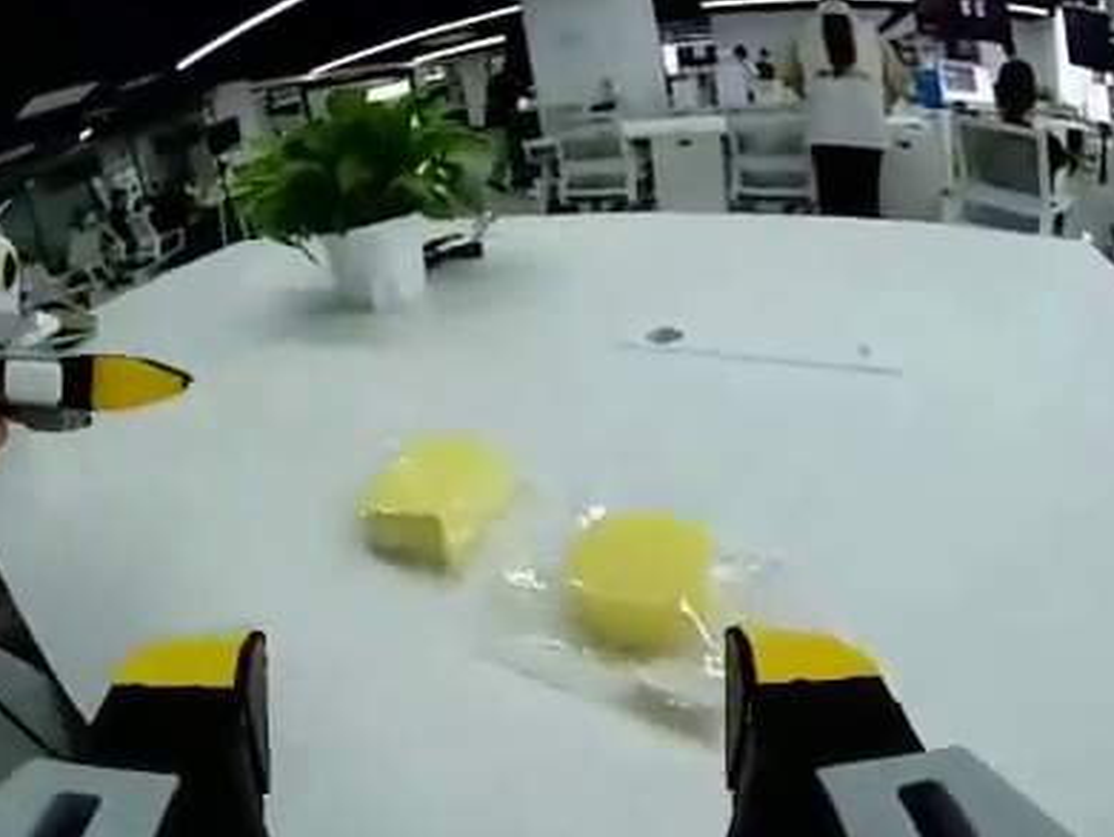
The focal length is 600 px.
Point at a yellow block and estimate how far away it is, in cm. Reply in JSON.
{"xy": [449, 484], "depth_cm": 38.2}
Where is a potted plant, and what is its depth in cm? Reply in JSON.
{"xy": [355, 181], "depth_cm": 74.0}
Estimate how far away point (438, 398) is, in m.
0.586
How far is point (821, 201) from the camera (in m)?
2.552
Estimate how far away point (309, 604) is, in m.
0.354
